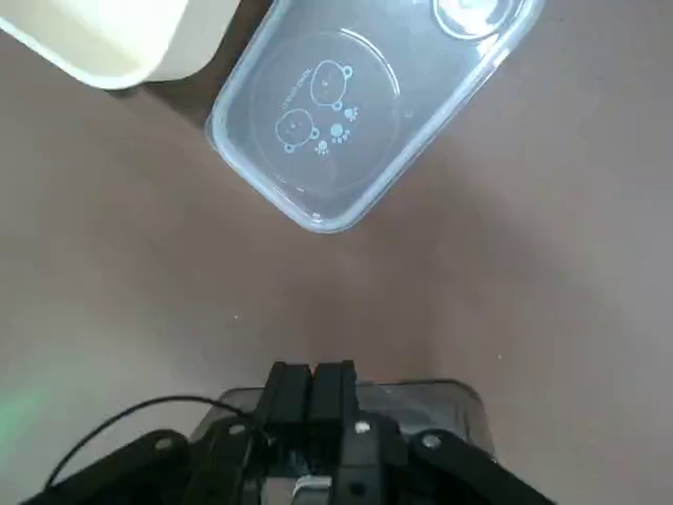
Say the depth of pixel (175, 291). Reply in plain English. The camera is separated from pixel (175, 291) by 31.0 cm.
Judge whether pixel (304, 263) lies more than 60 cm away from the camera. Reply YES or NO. NO
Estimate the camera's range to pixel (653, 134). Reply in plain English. In this image, the depth of pixel (653, 134) is roughly 21.3 cm.
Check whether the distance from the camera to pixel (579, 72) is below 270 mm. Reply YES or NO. YES
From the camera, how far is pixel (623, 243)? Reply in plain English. The estimated depth of pixel (623, 243) from the camera is 23.5 cm.
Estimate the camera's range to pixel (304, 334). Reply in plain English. Along the camera's viewing axis, pixel (304, 334) is 30.1 cm out.
